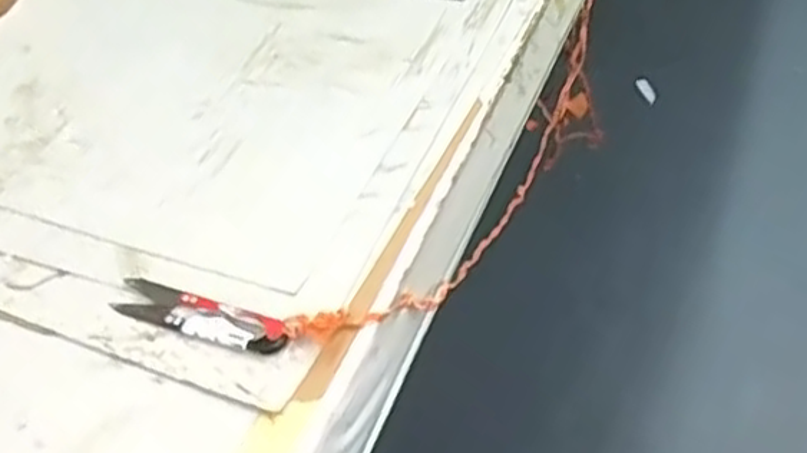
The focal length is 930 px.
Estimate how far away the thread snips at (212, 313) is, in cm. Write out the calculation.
Opposite edges: (129, 289), (289, 339)
Actual span ≈ 8.9 cm
Span in pixels = √((289 - 129)² + (339 - 289)²) = 168 px
Depth = focal length × actual span / span in pixels = 930 × 8.9 / 168 = 49.3 cm
